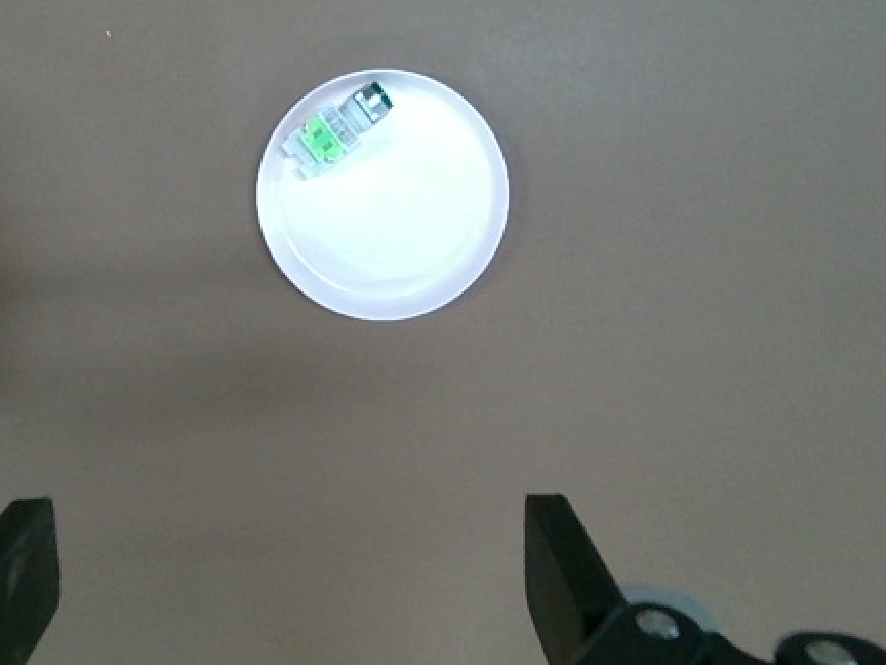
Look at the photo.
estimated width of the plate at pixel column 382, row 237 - 18.5 cm
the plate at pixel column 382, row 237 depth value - 59.9 cm
